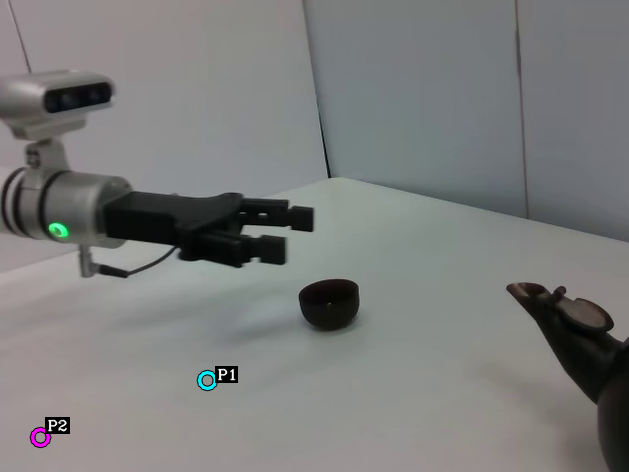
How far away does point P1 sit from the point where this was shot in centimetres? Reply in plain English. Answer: Looking through the camera, point P1 is about 44.7cm away.
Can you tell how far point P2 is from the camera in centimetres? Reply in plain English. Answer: Relative to the camera, point P2 sits at a depth of 41.0cm.
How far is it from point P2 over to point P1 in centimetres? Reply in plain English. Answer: Point P2 and point P1 are 11.7cm apart.
